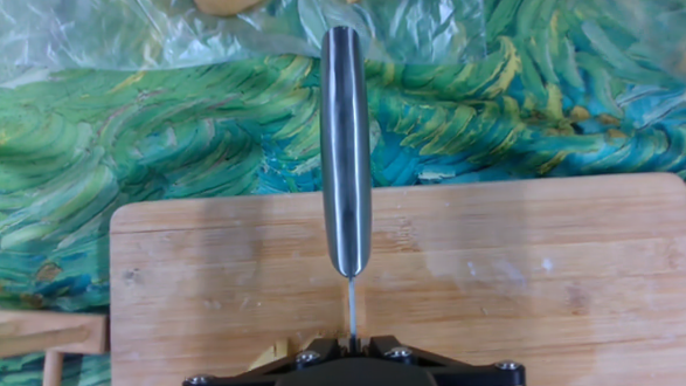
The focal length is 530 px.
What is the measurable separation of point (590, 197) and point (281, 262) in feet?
0.531

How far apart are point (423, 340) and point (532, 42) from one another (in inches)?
7.13

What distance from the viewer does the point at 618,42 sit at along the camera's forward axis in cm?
35.0

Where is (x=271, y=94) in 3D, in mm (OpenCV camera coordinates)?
(-42, -55, 341)

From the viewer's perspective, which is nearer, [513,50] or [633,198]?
[633,198]

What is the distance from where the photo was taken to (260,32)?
1.161 ft

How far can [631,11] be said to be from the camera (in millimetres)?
354

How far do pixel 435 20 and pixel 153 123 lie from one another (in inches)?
6.76

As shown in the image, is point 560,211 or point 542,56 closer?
point 560,211

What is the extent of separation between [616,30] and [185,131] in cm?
25.2

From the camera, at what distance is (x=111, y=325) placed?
316 millimetres

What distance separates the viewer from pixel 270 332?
1.008 ft

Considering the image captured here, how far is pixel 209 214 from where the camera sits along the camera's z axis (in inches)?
12.61

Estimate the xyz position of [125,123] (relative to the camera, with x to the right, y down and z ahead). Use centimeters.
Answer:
(-12.5, -3.9, 34.7)

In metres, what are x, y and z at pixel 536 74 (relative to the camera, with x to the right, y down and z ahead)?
(0.108, -0.067, 0.347)

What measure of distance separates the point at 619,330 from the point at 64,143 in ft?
1.023

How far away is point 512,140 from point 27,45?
28.0 centimetres

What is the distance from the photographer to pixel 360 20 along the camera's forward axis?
0.354 m

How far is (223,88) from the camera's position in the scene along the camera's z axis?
346mm

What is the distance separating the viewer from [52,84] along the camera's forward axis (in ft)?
1.178
